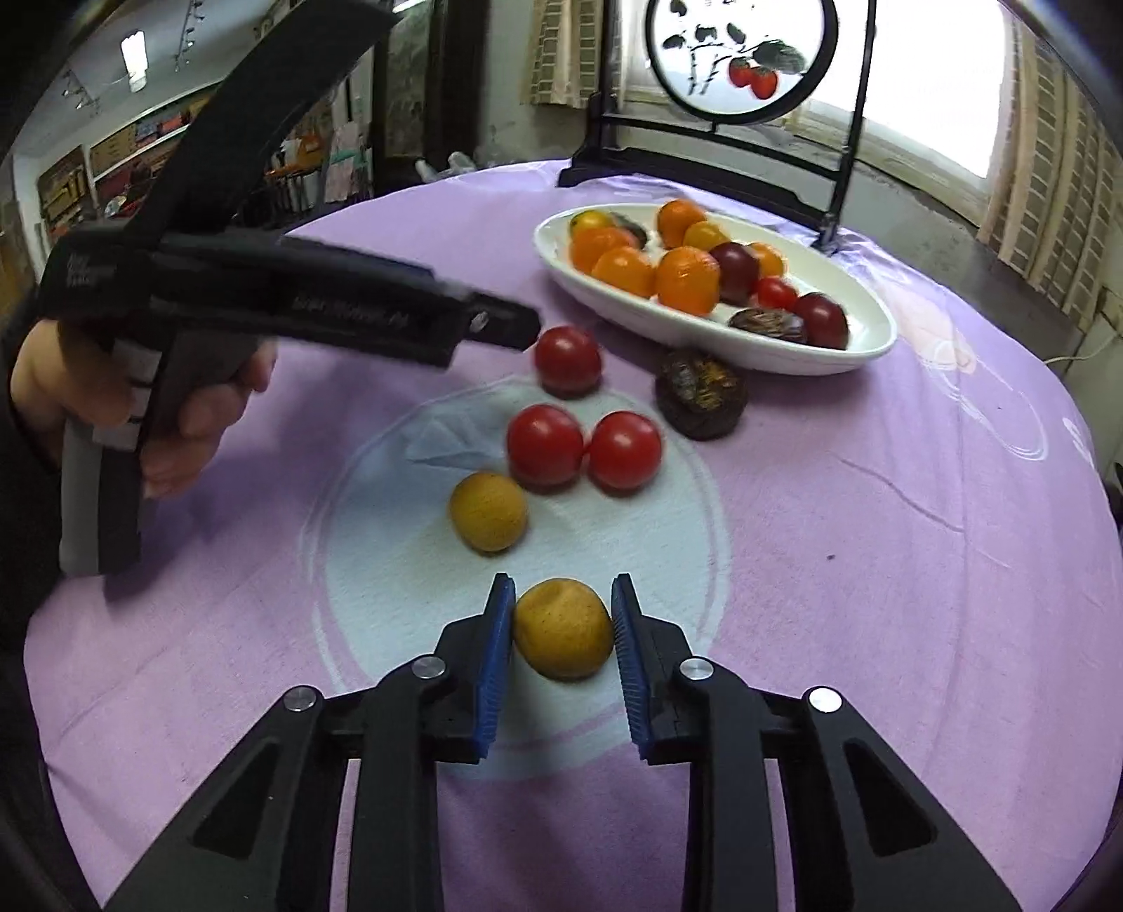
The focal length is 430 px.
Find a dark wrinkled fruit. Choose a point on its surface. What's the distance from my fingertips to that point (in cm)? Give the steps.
Where the fingertips would meet: at (567, 597), depth ~ 12.9 cm
Dark wrinkled fruit: at (700, 393), depth ~ 17.2 cm
Ahead = object depth - fingertip depth = 17.2 - 12.9 = 4.3 cm
Right of the fingertips ~ 5.6 cm
Down from the fingertips ~ -7.1 cm
Straight-line distance = sqrt(ahead**2 + right**2 + down**2) = sqrt(4.3**2 + 5.6**2 + (-7.1)**2) = 10.0 cm
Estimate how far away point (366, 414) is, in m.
0.187
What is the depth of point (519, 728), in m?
0.107
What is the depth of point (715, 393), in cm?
17.3
